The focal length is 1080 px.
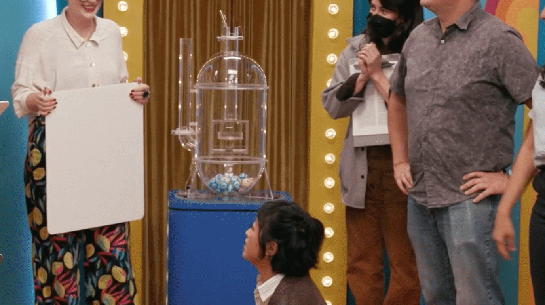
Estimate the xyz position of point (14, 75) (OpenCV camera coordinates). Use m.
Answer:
(-1.10, -0.33, 4.53)

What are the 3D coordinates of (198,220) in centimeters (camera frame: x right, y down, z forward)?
(-28, 26, 408)

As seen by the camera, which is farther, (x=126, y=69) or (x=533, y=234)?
(x=126, y=69)

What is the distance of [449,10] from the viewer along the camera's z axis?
11.0ft

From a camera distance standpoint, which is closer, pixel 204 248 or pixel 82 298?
pixel 204 248

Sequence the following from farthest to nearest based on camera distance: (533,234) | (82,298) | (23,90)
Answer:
(82,298), (23,90), (533,234)

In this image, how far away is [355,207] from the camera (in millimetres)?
4259

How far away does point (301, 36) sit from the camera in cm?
496

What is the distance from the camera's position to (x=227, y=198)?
4.17m

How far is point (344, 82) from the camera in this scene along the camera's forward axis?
4.11 metres

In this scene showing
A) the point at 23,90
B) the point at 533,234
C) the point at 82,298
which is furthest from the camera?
the point at 82,298

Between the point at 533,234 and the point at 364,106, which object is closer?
the point at 533,234

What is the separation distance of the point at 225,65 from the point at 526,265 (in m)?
1.45

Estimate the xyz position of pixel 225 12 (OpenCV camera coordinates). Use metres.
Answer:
(-0.22, -0.64, 4.93)

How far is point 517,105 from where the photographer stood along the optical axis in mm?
3705

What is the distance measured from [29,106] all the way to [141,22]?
87 cm

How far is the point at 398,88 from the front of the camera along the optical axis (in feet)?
11.8

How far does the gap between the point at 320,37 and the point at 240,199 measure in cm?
99

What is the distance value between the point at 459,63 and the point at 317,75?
1.56 meters

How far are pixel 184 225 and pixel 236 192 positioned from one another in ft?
0.86

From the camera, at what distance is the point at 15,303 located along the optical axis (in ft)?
15.1

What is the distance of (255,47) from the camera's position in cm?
496

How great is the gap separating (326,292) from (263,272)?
1.74 meters
